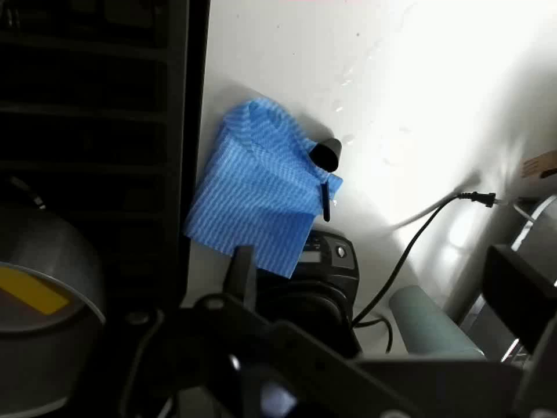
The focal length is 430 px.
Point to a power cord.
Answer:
(409, 249)

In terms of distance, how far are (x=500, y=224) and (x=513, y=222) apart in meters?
0.021

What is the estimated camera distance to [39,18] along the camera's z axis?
31.3cm

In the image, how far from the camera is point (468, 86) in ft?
1.453

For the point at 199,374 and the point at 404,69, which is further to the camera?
the point at 404,69

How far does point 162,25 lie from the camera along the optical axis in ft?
1.080

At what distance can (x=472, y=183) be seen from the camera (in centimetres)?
52.1

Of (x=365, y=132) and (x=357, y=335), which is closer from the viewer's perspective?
(x=365, y=132)

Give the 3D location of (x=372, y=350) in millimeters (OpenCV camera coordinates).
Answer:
(147, 222, 660)

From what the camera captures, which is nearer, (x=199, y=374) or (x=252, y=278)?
(x=199, y=374)

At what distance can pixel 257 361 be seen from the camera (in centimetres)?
8.9

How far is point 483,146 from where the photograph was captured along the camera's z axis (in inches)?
19.40

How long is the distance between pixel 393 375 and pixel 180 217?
355mm

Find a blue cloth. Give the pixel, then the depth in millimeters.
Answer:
(264, 186), 440 millimeters

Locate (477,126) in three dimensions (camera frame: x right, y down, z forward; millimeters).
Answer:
(224, -93, 475)

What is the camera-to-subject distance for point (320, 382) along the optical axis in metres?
0.081

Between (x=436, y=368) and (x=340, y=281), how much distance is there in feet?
1.332

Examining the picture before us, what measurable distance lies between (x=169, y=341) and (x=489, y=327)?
0.601 meters

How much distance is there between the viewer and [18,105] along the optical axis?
332mm
